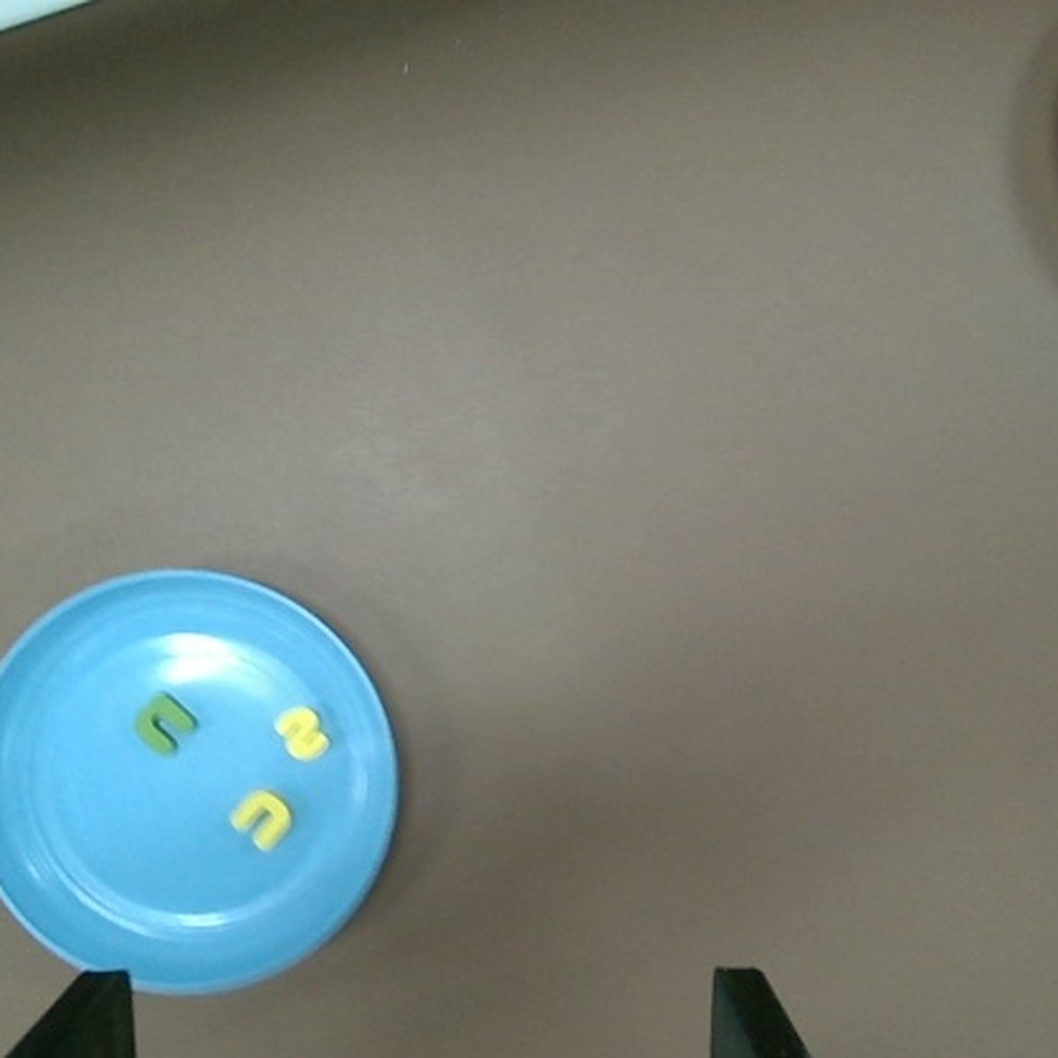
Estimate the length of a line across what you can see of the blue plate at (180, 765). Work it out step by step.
Physical size ≈ 19.8 cm
Edges: (180, 573), (180, 990)
Size in the image = 990 - 573 = 417 px
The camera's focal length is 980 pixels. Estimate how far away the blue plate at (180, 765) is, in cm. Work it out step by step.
Distance from the camera = focal length × physical size / size in the image = 980 × 19.8 / 417 = 46.5 cm
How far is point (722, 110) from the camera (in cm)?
48.3
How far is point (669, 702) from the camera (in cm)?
49.1
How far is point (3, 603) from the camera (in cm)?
47.0
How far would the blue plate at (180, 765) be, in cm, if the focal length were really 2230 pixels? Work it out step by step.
Distance from the camera = focal length × physical size / size in the image = 2230 × 19.8 / 417 = 105.9 cm
